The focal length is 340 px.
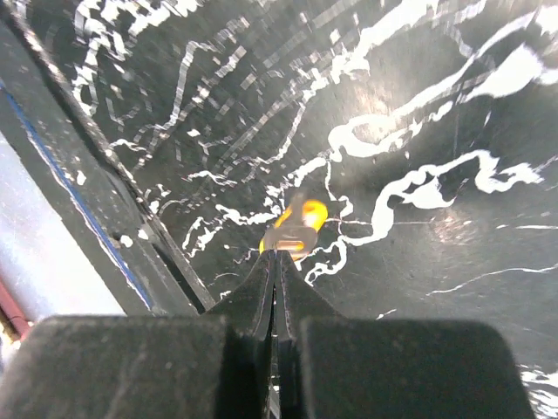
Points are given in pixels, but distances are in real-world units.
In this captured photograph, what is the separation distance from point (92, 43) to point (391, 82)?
222mm

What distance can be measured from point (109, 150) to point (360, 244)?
0.767ft

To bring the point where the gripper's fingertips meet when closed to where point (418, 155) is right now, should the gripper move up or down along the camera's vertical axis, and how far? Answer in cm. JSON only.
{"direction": "up", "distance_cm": 4.8}

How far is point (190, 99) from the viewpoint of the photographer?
0.735 feet

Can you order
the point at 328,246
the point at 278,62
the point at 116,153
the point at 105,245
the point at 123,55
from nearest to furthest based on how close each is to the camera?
the point at 278,62, the point at 328,246, the point at 123,55, the point at 116,153, the point at 105,245

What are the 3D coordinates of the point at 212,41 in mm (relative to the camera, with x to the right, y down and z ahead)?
(-39, -101, 199)

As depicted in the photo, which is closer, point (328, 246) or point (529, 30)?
point (529, 30)

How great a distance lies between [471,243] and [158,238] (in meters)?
0.253

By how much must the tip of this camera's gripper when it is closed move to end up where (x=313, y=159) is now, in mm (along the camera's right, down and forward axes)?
(21, -50, 47)

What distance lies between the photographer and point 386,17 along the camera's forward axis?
15.0 cm

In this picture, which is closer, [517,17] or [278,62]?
[517,17]

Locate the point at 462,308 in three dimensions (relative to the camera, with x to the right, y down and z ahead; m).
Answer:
(0.100, 0.052, 0.185)

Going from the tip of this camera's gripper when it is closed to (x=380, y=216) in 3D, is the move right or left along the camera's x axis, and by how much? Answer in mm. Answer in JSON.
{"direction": "right", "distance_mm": 57}

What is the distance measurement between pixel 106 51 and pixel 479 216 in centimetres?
26.5

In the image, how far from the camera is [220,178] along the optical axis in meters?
0.238

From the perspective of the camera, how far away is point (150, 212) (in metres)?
0.305

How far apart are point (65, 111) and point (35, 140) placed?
68mm

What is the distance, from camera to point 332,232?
8.20 inches

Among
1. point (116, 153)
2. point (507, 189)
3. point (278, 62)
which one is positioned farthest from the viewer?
point (116, 153)

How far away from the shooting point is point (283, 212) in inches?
8.65

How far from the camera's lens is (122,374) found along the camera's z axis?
2.9 cm

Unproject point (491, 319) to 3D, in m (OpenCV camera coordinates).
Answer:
(0.112, 0.056, 0.178)

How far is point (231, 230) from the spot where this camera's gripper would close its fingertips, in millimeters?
108

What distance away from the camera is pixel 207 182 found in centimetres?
24.6

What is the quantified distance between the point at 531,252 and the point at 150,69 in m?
0.247

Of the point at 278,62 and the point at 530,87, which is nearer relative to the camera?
the point at 530,87

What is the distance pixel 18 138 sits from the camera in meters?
0.362
